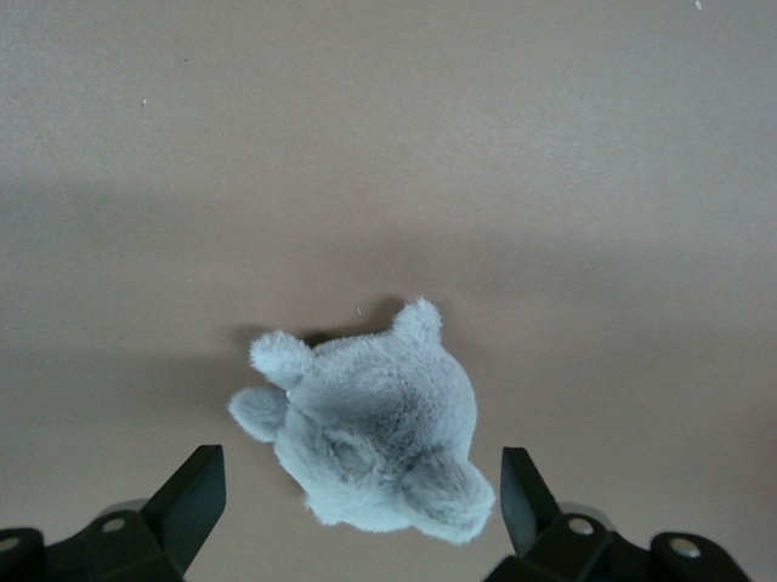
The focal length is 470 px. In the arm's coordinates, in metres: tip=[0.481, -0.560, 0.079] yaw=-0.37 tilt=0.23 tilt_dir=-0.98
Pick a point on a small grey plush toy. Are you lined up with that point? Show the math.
Small grey plush toy: at (370, 437)
Where the gripper would land: (356, 446)
Offset right in the picture ≈ 0.006 m
Offset up in the picture ≈ 0.003 m
Picture right, in the arm's axes = (cos(yaw), sin(yaw)) = (cos(-0.37), sin(-0.37)) = (0.932, -0.362)
Picture up, in the arm's axes = (-sin(yaw), cos(yaw)) = (0.362, 0.932)
Move = offset right × picture right + offset up × picture up = 0.006 × (0.932, -0.362) + 0.003 × (0.362, 0.932) = (0.007, 0.001) m
New position = tip + move = (0.481, -0.560) + (0.007, 0.001) = (0.488, -0.559) m
Distance to move = √(0.007² + 0.001²) = 0.007 m
Lined up (within 0.02 m)? 0.007 < 0.02, so yes
